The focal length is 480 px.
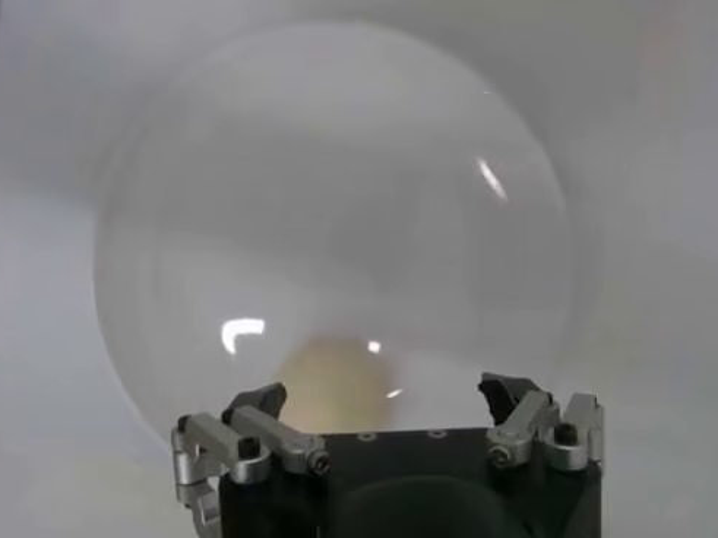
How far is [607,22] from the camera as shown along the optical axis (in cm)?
35.9

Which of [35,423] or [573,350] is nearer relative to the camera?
[35,423]

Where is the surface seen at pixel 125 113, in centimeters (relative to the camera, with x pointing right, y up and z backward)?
(-15.3, 10.2, -31.5)

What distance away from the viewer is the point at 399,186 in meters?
0.332

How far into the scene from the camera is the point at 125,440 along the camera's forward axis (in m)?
0.318

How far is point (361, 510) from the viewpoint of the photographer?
12.7 centimetres

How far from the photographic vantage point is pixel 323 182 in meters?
0.326

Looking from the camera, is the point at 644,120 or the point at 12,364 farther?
the point at 644,120

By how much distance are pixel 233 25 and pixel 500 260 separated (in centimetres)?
24.4

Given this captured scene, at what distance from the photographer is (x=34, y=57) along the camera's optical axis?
30.7 cm

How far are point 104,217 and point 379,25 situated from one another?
0.223 meters

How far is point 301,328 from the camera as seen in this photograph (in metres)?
0.329

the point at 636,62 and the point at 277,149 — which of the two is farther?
the point at 636,62

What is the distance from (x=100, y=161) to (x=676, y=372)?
0.443 meters

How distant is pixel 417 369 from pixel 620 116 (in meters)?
0.242

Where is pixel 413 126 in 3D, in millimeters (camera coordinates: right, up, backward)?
(37, 97, -329)

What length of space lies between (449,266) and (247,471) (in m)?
0.229

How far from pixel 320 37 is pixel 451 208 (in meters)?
0.141

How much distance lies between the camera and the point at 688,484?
1.208ft

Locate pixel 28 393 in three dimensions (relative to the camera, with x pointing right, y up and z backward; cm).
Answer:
(-21.6, -8.1, -31.0)

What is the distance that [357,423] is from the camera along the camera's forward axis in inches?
12.92
